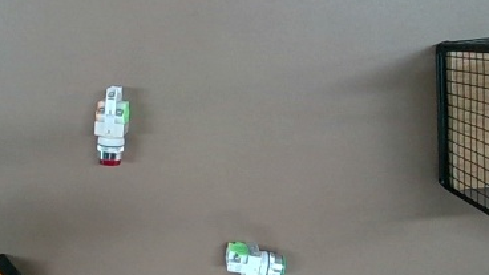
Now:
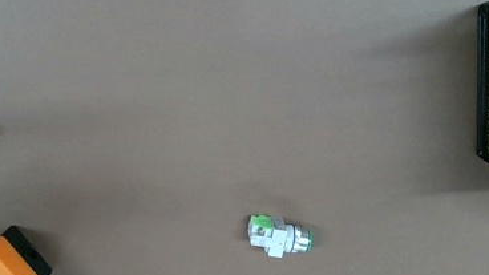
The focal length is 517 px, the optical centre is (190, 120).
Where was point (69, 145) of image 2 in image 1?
[56, 177]
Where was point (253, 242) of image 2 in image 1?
[229, 268]
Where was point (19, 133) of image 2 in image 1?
[8, 166]
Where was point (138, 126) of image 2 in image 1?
[121, 159]
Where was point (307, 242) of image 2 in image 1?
[281, 268]
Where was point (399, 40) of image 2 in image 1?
[363, 77]
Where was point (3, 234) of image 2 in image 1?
out of view
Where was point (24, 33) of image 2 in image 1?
[13, 73]
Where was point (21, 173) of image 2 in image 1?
[10, 204]
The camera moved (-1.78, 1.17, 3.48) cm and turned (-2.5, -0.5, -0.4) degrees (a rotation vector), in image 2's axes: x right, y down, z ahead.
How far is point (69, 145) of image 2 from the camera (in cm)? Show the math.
Same point in image 1: (56, 177)
Lens distortion: small
Corrected for the turn = (56, 177) rotated by (2.5, 0.5, 0.4) degrees = (61, 153)
Shift in x = 61 − 69 = -8 px, too small to triangulate
Depth ≈ 55.0 cm
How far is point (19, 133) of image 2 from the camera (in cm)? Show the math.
Same point in image 1: (8, 166)
Lens distortion: small
Corrected for the turn = (8, 166) rotated by (2.5, 0.5, 0.4) degrees = (13, 142)
Shift in y = 142 − 133 = 9 px, too small to triangulate
Depth ≈ 54.9 cm
